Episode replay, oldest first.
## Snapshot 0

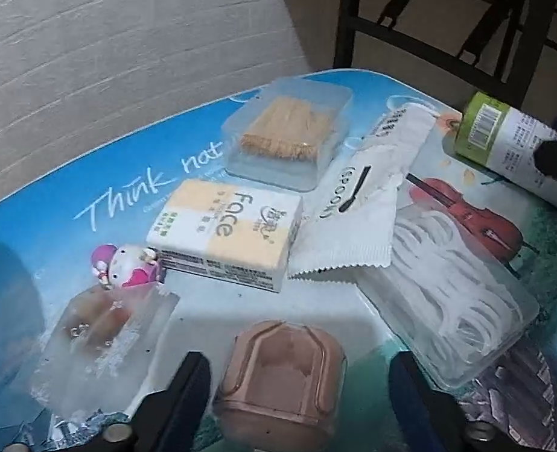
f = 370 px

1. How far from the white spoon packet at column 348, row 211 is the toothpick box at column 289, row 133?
9.1 cm.
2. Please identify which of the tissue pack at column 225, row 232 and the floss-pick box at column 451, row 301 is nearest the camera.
The floss-pick box.
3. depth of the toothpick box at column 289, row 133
23.2 cm.
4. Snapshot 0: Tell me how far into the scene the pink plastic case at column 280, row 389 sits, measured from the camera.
10.1 cm.
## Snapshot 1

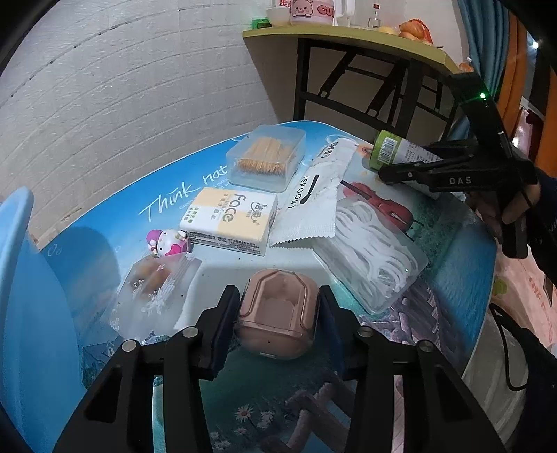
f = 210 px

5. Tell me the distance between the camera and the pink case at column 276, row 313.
9.4 cm.
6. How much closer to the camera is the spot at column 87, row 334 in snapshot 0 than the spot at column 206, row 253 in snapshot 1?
2.5 cm.
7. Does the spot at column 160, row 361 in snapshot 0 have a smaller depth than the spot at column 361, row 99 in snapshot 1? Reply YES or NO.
YES.
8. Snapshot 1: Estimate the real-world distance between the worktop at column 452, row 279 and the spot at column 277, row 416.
16.5 cm.
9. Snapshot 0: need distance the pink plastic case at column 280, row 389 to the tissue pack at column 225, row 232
7.9 cm.
